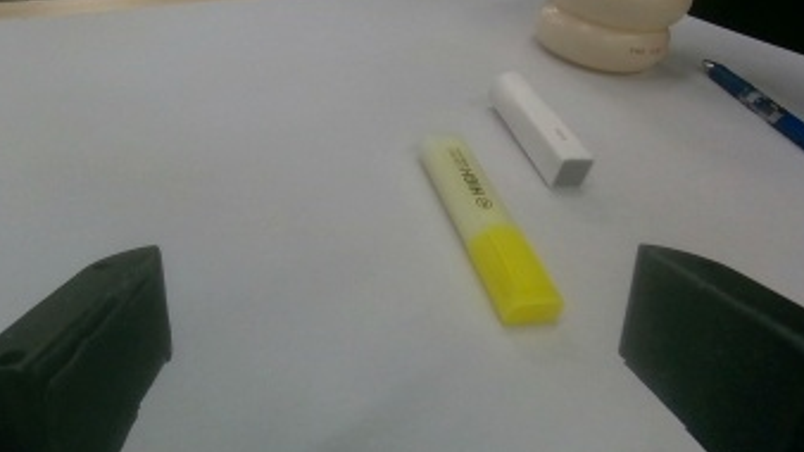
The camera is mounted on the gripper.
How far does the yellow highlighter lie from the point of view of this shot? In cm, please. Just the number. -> 19.2
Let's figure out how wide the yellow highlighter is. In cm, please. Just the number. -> 2.1
